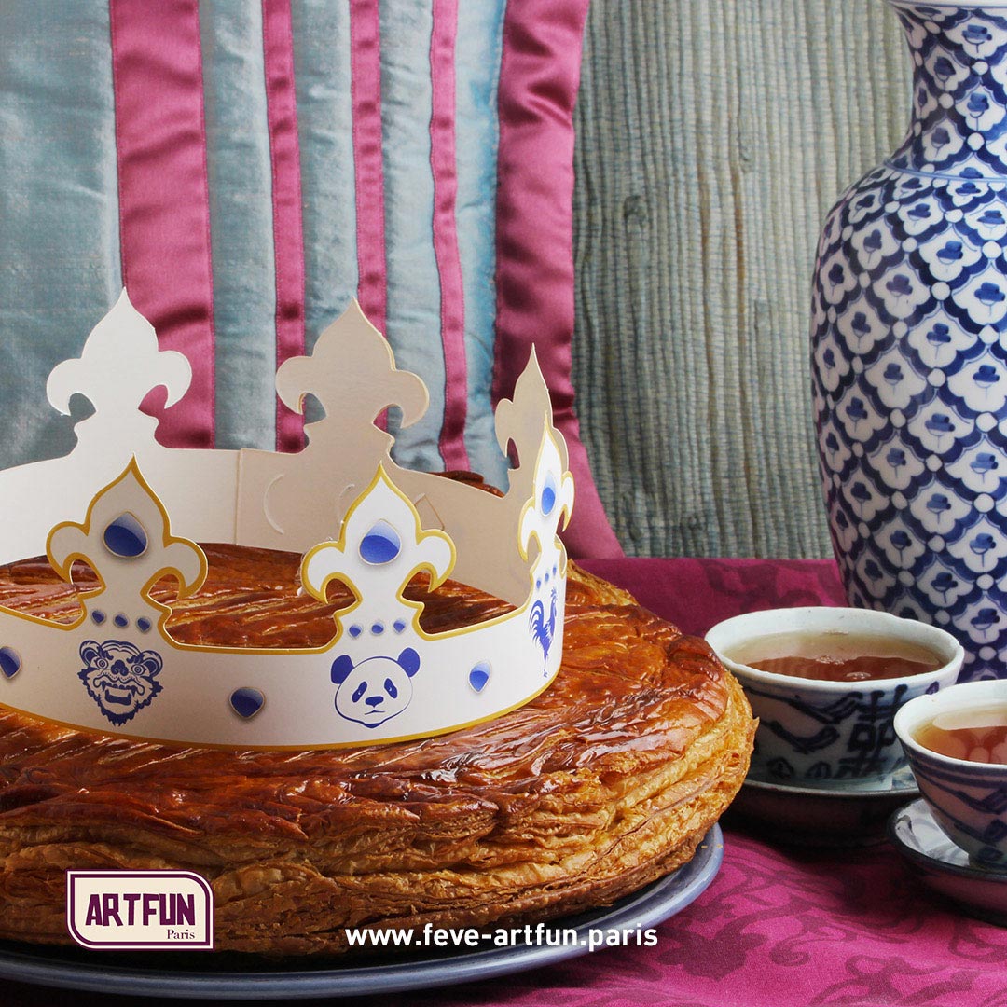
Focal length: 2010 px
the spot at (845,245) compared to the blue and white teacup at pixel (829,708), nearer:
the blue and white teacup at pixel (829,708)
the porcelain saucer at pixel (822,810) range from camera:
27.1 inches
nearer the camera, the spot at (292,499) or the spot at (446,714):
the spot at (446,714)
camera range to the spot at (246,99):
36.4 inches
3D dist the porcelain saucer at pixel (822,810) to the blue and white teacup at pixel (829,708):
1.4 inches
